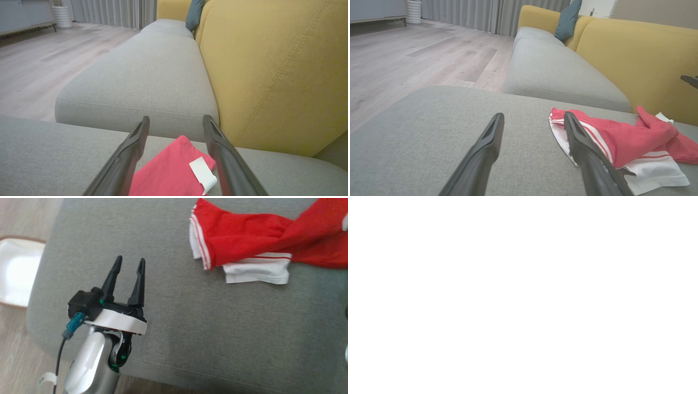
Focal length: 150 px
farther one between the yellow sofa backrest located at (x=645, y=63) and the surface at (x=505, y=52): The surface at (x=505, y=52).
sensor-to-surface at (x=551, y=69) distance: 70.5 cm.
range the yellow sofa backrest located at (x=645, y=63) to the garment located at (x=630, y=137): 63.3 cm.
deeper of the teal pillow located at (x=569, y=17) and the surface at (x=429, y=175): The teal pillow located at (x=569, y=17).
